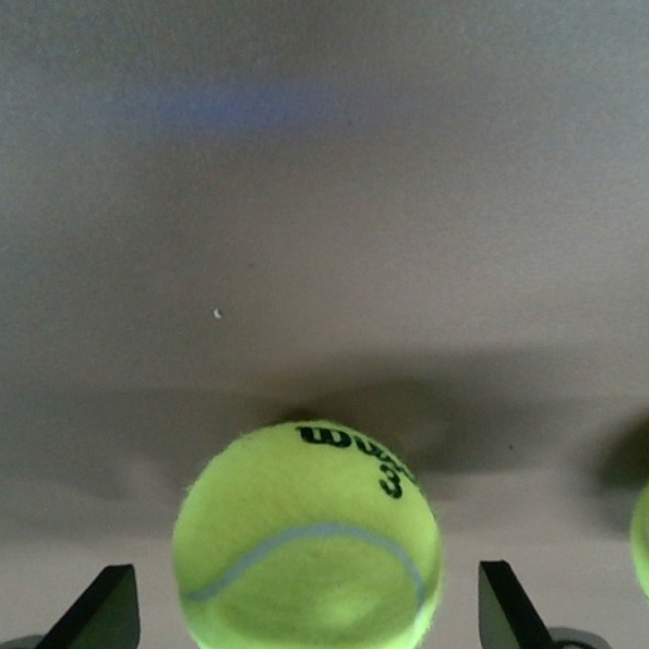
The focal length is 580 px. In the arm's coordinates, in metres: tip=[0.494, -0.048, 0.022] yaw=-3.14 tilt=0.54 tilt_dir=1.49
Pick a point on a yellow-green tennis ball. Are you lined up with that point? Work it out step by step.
Yellow-green tennis ball: pixel (308, 564)
Where the gripper would land: (315, 503)
Error right in the picture ≈ 0.003 m
Error up in the picture ≈ 0.042 m, after correcting for the viewing angle (in raw pixels, the point is below the landing spot)
Picture right, in the arm's axes = (cos(yaw), sin(yaw)) = (cos(-3.14), sin(-3.14)) = (-1.000, -0.002)
Picture up, in the arm's axes = (-sin(yaw), cos(yaw)) = (0.002, -1.000)
Move = error right × picture right + error up × picture up = 0.003 × (-1.000, -0.002) + 0.042 × (0.002, -1.000) = (-0.003, -0.042) m
Target = tip + move = (0.494, -0.048) + (-0.003, -0.042) = (0.491, -0.090) m
Length of the move = √((-0.003)² + (-0.042)²) = 0.042 m
Lined up (within 0.02 m)? 0.042 ≥ 0.02, so no
